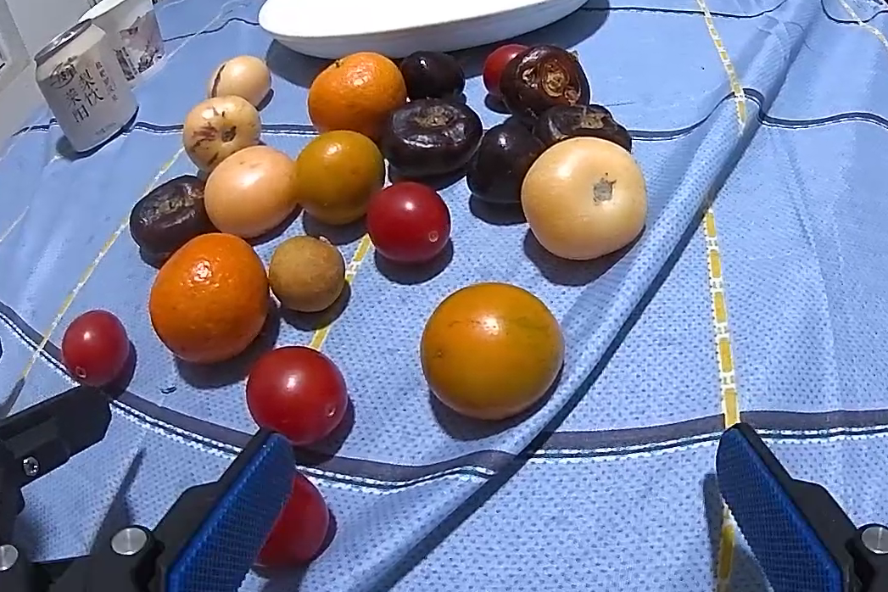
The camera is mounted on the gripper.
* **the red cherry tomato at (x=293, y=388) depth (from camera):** 13.3 centimetres.
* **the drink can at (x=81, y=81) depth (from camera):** 25.3 centimetres.
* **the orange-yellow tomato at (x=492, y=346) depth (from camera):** 12.7 centimetres.
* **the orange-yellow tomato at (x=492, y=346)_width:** 3.5 centimetres.
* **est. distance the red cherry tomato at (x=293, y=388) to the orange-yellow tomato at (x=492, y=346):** 5.7 centimetres.
